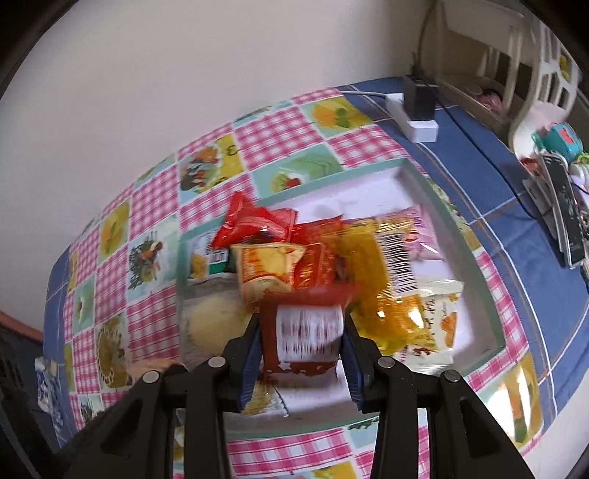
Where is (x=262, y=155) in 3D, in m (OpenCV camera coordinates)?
(-0.049, -0.131, 0.335)

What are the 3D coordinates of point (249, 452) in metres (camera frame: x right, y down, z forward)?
(-0.046, 0.206, 0.146)

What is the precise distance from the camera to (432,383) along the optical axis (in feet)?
0.202

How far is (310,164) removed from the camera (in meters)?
0.302

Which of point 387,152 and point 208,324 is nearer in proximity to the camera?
point 208,324

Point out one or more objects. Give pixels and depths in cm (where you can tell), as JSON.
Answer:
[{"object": "black adapter", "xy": [416, 106], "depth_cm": 24.6}, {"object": "phone", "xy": [564, 206]}, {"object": "clear yellow bag", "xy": [398, 306]}, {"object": "white chair", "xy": [534, 81]}]

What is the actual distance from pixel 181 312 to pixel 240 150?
26.6 centimetres

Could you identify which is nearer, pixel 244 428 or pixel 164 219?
pixel 244 428

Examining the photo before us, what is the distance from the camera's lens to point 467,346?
14.7 cm

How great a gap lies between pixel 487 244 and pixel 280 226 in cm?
23.4

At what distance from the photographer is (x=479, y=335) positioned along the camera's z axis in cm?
14.7

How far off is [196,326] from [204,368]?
12.5 centimetres

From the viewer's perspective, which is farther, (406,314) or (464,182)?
(464,182)

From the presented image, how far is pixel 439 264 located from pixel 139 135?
0.533m

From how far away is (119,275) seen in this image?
302 mm

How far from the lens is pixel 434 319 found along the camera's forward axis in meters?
0.154

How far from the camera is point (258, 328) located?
0.102m

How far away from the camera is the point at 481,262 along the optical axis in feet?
0.597
